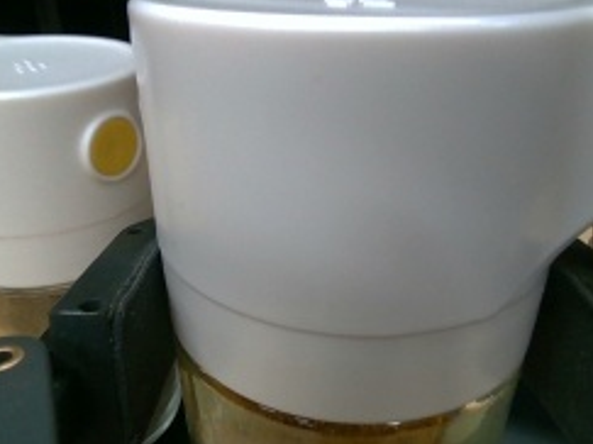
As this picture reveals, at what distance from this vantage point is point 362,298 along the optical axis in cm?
5.4

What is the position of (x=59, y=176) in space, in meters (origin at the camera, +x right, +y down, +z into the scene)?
(-0.049, -0.009, 0.110)

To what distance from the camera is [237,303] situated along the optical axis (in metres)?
0.059

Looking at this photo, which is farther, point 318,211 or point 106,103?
point 106,103

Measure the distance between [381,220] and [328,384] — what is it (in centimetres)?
2.1

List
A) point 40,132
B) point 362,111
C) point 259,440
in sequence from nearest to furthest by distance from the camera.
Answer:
point 362,111
point 259,440
point 40,132

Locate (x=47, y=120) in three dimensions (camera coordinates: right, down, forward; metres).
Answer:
(-0.049, -0.020, 0.104)

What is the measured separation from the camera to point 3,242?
11.4cm

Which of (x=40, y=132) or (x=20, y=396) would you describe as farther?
(x=40, y=132)

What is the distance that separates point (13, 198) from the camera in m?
0.110

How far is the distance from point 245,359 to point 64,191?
0.069 m

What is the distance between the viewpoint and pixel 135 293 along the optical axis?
0.232ft

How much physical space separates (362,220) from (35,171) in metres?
0.084

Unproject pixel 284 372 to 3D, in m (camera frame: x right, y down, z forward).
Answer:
(-0.001, 0.017, 0.060)

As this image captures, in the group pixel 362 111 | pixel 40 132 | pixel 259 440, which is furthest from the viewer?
pixel 40 132

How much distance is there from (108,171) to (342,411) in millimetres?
78

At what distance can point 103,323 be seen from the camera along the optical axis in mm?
64

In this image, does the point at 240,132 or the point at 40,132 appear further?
the point at 40,132

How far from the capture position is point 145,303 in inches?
2.91

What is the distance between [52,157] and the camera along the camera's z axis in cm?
10.7

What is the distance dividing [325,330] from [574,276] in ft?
0.126

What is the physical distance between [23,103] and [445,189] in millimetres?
87

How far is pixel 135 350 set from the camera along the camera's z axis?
0.071m
